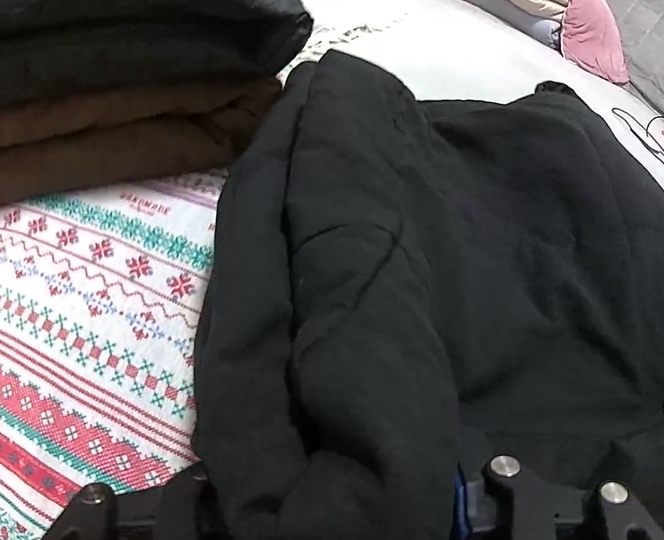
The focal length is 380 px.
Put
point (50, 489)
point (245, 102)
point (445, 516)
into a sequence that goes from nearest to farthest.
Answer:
1. point (445, 516)
2. point (50, 489)
3. point (245, 102)

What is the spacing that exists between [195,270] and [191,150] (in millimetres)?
108

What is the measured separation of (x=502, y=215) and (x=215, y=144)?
223 mm

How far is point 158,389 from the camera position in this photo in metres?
0.184

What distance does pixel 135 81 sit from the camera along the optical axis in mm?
216

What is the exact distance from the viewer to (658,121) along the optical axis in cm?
103.1

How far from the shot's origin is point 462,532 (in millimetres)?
61

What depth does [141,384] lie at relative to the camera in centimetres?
18.1

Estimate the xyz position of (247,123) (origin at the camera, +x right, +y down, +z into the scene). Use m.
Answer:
(-0.068, -0.118, 0.287)

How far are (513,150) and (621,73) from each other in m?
1.684

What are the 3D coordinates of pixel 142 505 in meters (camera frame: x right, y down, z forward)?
(-0.043, 0.050, 0.065)

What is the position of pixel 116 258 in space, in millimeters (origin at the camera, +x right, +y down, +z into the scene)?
(-141, -10, 224)

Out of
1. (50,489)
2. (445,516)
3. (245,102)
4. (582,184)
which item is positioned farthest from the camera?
(245,102)

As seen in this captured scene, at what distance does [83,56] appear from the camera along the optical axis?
0.560 ft

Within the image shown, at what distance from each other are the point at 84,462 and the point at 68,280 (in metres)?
0.114

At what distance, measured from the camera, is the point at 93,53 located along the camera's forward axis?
0.174 metres

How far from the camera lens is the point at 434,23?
84.4cm

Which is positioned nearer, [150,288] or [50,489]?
[50,489]

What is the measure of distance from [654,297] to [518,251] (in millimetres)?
93

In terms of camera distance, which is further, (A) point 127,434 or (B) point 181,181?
(B) point 181,181

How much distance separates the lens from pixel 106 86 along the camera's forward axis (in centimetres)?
21.4

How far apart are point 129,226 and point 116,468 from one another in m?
0.162

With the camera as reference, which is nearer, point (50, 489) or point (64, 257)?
point (50, 489)
